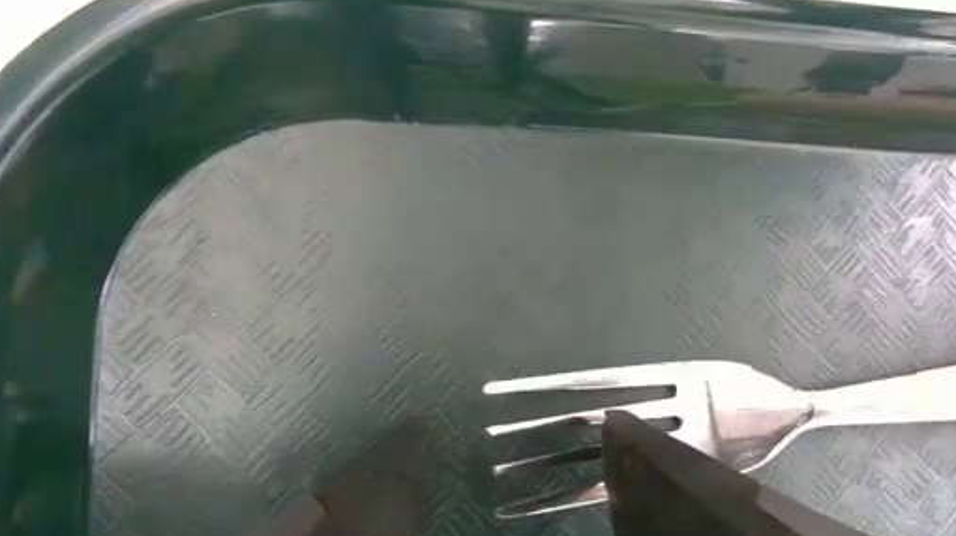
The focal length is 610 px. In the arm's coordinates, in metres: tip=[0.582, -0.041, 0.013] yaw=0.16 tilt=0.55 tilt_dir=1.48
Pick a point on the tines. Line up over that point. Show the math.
Tines: pixel (580, 418)
Going straight down, the gripper lands at: (505, 440)
Error right in the image ≈ 0.014 m
Error up in the image ≈ 0.004 m
Image right, in the arm's axes = (cos(yaw), sin(yaw)) = (cos(0.16), sin(0.16)) = (0.987, 0.159)
Image up, in the arm's axes = (-sin(yaw), cos(yaw)) = (-0.159, 0.987)
Move = error right × image right + error up × image up = 0.014 × (0.987, 0.159) + 0.004 × (-0.159, 0.987) = (0.013, 0.006) m
Target = tip + move = (0.582, -0.041) + (0.013, 0.006) = (0.595, -0.035) m
Length of the move = √(0.013² + 0.006²) = 0.014 m
Lined up before moving (within 0.02 m)? 0.014 < 0.02, so yes
